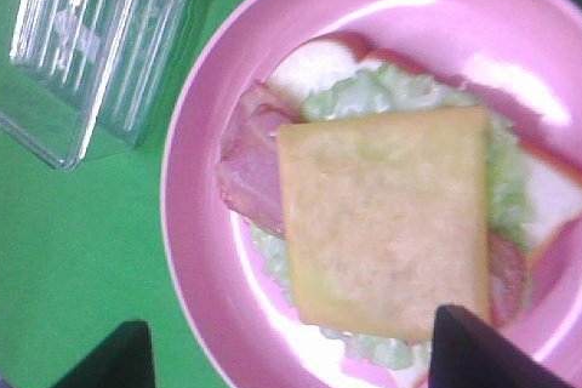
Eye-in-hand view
Query: The plate near (451, 6): left or right of the hand? Reply in plain English.
Result: My answer: right.
Query: Estimate the straight-line distance from the gripper tips to the cheese near (386, 203). In millimeters, please. Reply in plain English.
Result: Something like 121 millimetres.
Query: If the gripper moves 60 millimetres in the direction it points, is it still short of the plate near (451, 6), or not?
Result: yes
